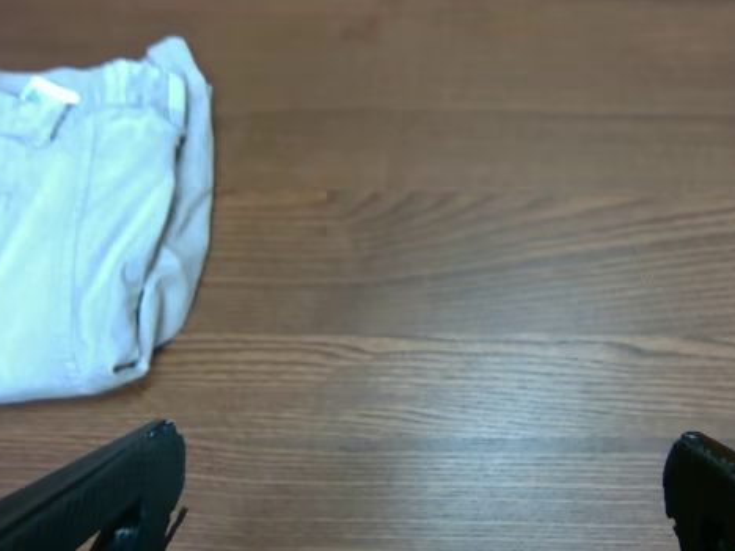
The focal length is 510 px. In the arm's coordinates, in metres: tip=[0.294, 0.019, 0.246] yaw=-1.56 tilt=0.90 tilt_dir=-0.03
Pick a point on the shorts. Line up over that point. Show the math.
Shorts: pixel (69, 151)
Spot straight below the gripper: (408, 491)
Gap right in the picture ≈ -0.246 m
Gap up in the picture ≈ 0.217 m
Picture right, in the arm's axes = (cos(yaw), sin(yaw)) = (cos(-1.56), sin(-1.56)) = (0.011, -1.000)
Picture up, in the arm's axes = (-sin(yaw), cos(yaw)) = (1.000, 0.011)
Move = gap right · picture right + gap up · picture up = -0.246 · (0.011, -1.000) + 0.217 · (1.000, 0.011) = (0.214, 0.248) m
Target = tip + move = (0.294, 0.019) + (0.214, 0.248) = (0.508, 0.267) m
Distance to move = √(0.214² + 0.248²) = 0.328 m
Lined up to begin with (within 0.02 m)? 0.328 ≥ 0.02, so no
